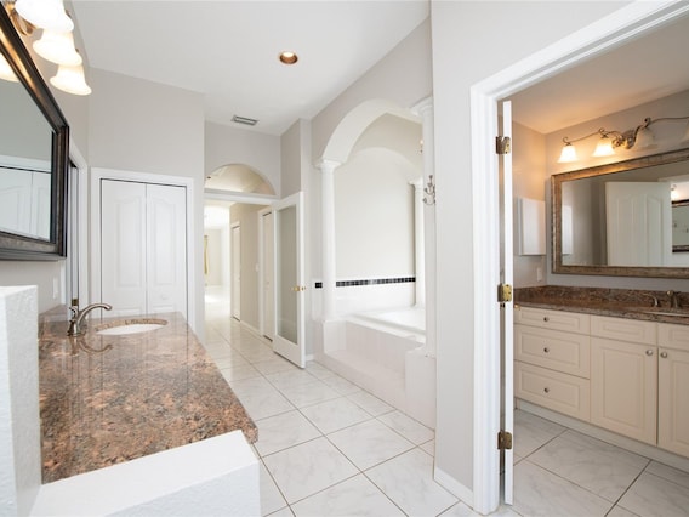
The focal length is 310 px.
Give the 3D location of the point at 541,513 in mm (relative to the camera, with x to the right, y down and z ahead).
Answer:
(981, 1272, 1562)

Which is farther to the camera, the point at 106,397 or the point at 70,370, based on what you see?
the point at 70,370

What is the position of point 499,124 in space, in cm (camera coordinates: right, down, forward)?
(83, -72, 168)

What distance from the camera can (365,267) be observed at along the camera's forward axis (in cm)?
450

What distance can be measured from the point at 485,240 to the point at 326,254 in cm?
233

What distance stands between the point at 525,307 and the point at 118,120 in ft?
12.8

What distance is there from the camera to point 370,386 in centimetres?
294

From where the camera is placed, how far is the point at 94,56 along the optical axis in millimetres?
2605

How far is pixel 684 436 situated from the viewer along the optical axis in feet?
5.95

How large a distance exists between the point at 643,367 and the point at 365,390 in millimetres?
2053

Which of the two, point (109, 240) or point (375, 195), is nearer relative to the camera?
point (109, 240)

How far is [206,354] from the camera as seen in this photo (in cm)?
128

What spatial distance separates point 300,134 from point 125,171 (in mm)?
1850

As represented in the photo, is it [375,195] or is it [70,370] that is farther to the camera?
[375,195]

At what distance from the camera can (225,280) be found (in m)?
12.1

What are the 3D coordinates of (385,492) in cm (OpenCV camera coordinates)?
(22, 128, 172)

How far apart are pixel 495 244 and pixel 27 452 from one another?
5.45ft

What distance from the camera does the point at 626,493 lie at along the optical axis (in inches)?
66.7

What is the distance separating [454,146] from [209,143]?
3.14m

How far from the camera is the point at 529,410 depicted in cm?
262

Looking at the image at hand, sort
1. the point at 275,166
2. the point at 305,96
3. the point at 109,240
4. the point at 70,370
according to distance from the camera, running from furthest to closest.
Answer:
the point at 275,166, the point at 305,96, the point at 109,240, the point at 70,370

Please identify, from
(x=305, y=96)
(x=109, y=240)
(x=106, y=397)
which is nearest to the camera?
(x=106, y=397)

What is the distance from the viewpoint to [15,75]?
1079 millimetres
